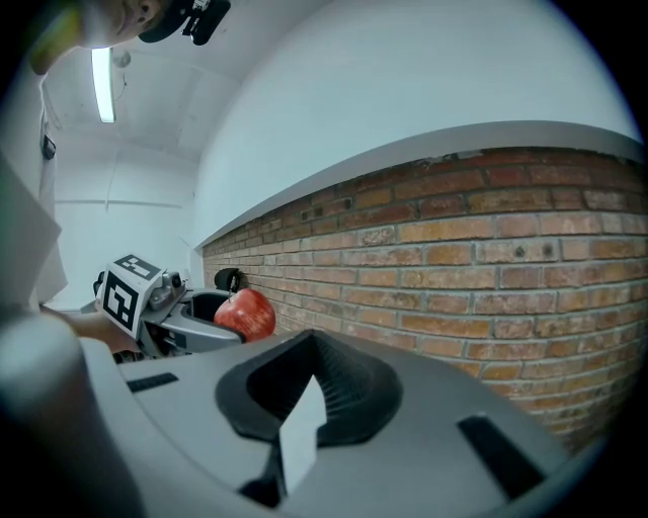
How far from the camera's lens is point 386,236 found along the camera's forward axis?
0.391 meters

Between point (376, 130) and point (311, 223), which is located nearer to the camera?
point (376, 130)

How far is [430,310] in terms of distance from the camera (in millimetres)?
319

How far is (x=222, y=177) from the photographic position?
866mm

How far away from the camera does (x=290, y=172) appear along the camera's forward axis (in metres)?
0.419

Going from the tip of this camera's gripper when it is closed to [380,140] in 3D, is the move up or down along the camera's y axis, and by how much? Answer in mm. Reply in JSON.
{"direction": "up", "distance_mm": 289}

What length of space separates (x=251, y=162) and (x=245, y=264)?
24.00 inches

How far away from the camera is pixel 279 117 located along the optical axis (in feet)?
1.510

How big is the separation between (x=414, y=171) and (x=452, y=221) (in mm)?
157

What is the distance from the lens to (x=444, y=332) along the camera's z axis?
29.3cm

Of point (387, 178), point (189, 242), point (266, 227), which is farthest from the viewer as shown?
point (189, 242)

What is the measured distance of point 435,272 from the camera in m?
0.315

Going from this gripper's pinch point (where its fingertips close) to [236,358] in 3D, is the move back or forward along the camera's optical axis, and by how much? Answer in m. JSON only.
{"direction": "back", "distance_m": 0.046}

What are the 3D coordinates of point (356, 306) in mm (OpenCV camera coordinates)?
(104, 147, 449)

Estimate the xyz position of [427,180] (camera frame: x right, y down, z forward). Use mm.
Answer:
(260, -192, 313)

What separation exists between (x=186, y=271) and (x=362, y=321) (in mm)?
2497

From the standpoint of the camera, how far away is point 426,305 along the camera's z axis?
0.327 meters

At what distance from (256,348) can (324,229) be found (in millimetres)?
472

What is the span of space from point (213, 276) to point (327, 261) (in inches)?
64.75

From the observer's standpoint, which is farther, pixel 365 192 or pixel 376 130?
pixel 365 192

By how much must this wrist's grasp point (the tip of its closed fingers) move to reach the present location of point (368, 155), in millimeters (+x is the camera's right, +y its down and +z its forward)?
(104, -274, 179)

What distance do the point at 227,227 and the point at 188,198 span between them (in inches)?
72.92

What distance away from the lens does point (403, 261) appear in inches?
14.36

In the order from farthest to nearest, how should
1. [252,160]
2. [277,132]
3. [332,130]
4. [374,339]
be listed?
[252,160] > [277,132] > [374,339] > [332,130]

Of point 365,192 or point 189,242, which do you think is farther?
point 189,242

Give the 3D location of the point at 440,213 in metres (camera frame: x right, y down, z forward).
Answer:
(0.279, -0.104, 0.303)

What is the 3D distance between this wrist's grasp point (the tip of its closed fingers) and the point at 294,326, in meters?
0.595
